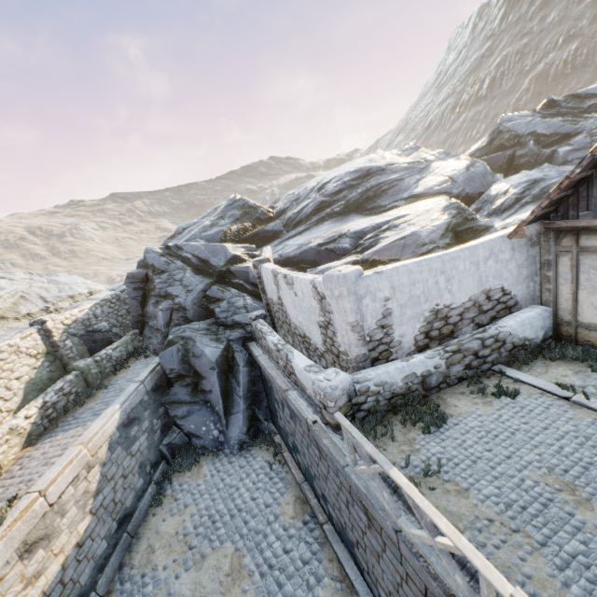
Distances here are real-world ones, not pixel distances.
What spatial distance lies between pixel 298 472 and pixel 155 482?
5.35 meters

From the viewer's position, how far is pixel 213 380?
1177 cm

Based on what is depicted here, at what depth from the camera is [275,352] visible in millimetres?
9547

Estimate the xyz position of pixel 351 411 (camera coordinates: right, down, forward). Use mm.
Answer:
(1128, 2426, 6391)

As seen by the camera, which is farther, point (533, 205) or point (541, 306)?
point (533, 205)

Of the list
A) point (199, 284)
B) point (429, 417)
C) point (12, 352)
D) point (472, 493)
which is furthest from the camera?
point (199, 284)

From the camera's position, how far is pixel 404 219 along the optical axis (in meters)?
12.6

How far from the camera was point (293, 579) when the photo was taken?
6973 mm

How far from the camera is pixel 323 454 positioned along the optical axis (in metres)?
7.24

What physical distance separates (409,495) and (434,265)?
4.71 meters

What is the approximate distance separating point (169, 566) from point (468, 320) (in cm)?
1010

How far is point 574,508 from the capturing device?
13.3 ft

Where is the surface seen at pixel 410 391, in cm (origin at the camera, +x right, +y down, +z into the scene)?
(252, 208, 669)

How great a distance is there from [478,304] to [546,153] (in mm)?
18214

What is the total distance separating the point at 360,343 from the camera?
21.7 ft

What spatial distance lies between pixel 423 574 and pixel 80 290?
73.2 ft

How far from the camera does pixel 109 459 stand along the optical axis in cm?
905

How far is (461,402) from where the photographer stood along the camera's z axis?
6395mm

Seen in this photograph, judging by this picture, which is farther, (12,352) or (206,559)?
(12,352)

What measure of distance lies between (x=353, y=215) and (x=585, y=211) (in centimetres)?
1339

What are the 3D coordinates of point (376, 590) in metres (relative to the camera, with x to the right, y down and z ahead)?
(1.52, 5.70, 5.84)

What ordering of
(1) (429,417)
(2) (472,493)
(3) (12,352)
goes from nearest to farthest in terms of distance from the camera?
(2) (472,493) < (1) (429,417) < (3) (12,352)

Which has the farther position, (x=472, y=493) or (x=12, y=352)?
(x=12, y=352)
